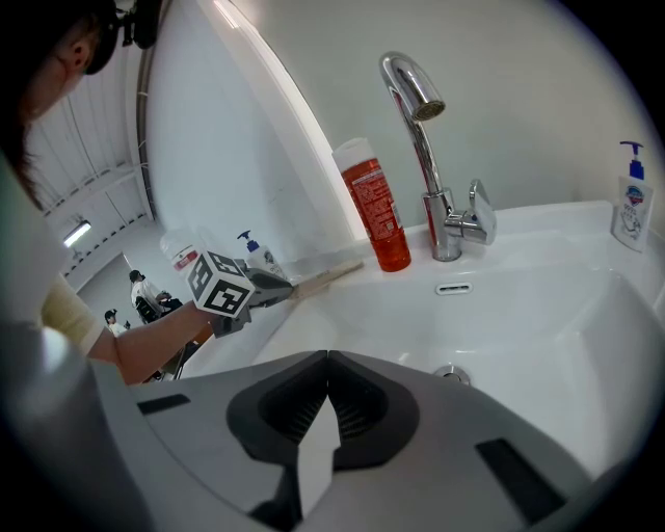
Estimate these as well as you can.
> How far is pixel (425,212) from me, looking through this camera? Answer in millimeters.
roughly 211 millimeters
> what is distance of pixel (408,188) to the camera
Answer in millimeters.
roughly 361 millimeters
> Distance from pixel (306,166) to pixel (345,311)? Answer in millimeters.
roughly 360 millimeters
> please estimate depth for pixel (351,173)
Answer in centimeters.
roughly 19 centimeters
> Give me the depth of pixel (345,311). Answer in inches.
roughly 13 inches
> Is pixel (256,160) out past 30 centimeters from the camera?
yes
